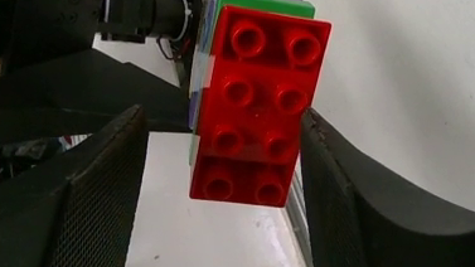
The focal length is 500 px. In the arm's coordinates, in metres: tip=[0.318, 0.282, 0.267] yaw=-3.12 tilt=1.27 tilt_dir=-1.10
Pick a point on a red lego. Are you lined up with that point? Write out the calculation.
Red lego: at (266, 53)
Spot straight below the gripper: (222, 116)
Gap right in the picture ≈ 0.014 m
Gap up in the picture ≈ 0.018 m
Picture right, in the arm's axes = (cos(yaw), sin(yaw)) = (cos(-3.12), sin(-3.12)) = (-1.000, -0.022)
Picture up, in the arm's axes = (-sin(yaw), cos(yaw)) = (0.022, -1.000)
Move = gap right · picture right + gap up · picture up = 0.014 · (-1.000, -0.022) + 0.018 · (0.022, -1.000) = (-0.014, -0.018) m
Goal = tip + move = (0.318, 0.282) + (-0.014, -0.018) = (0.304, 0.264) m
Length of the move = √((-0.014)² + (-0.018)²) = 0.023 m
Lined up (within 0.02 m)? 0.023 ≥ 0.02, so no
